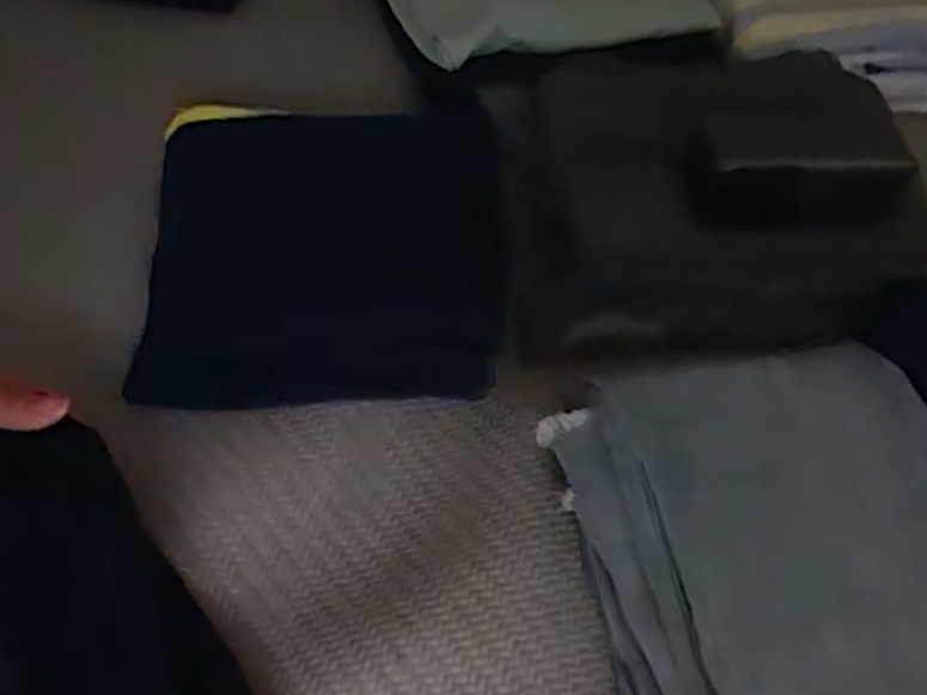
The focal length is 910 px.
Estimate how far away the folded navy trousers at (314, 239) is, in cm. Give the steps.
Endpoints: (150, 270), (507, 270)
Physical size ≈ 22.4 cm
Size in pixels = 507 − 150 = 357 px
Distance = focal length × physical size ÷ size in pixels = 910 × 22.4 ÷ 357 = 57.1 cm
